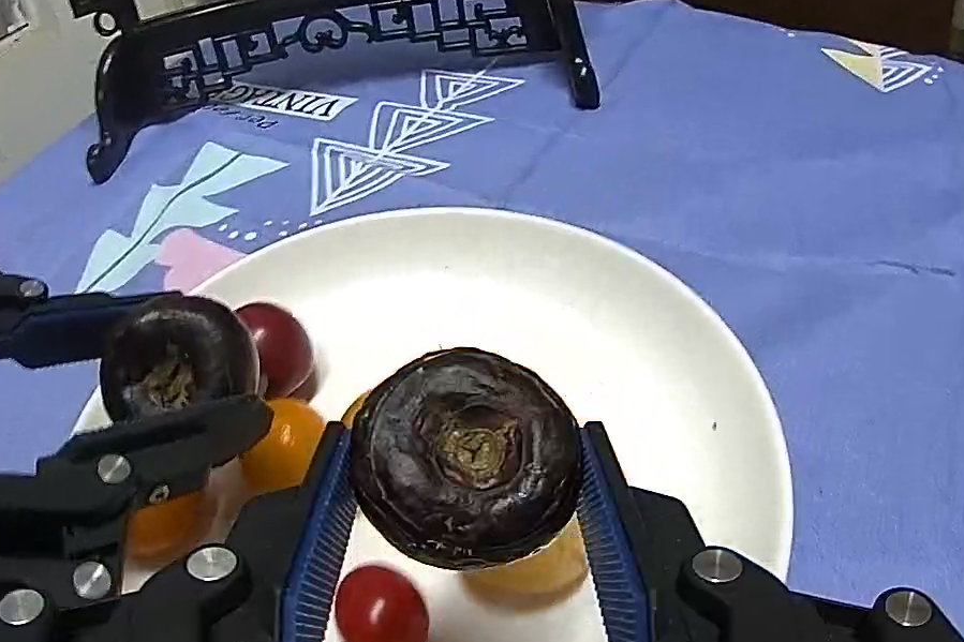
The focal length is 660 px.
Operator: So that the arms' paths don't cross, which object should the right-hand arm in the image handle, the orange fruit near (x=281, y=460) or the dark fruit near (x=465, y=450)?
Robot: the dark fruit
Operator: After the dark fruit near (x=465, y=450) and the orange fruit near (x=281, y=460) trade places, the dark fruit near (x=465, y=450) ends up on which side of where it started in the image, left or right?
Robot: left
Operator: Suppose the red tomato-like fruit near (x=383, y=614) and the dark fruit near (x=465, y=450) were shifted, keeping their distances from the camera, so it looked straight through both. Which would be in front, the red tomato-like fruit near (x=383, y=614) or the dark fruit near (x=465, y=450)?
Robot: the dark fruit
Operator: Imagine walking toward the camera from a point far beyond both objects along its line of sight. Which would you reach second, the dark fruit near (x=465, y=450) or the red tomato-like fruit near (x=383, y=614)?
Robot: the dark fruit
